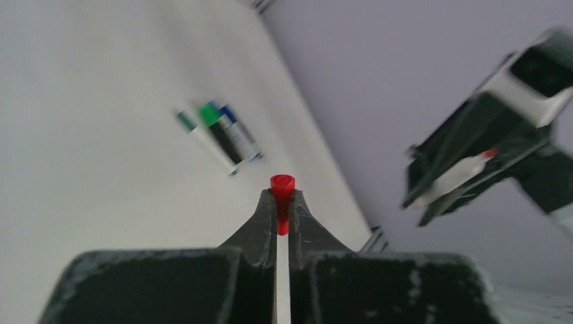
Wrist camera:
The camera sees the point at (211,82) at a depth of 0.519 m.
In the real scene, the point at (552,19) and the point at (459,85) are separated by 0.188 m, point to point.
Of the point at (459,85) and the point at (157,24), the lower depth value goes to the point at (157,24).
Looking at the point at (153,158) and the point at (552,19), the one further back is the point at (552,19).
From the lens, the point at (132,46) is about 0.415 m away.
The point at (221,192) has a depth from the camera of 0.421 m.
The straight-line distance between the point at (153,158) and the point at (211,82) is 0.214 m.
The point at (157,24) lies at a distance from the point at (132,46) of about 0.087 m.
